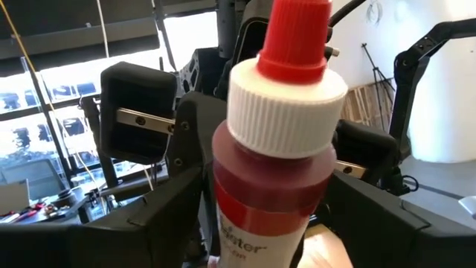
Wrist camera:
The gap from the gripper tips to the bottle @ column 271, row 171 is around 52 millimeters.
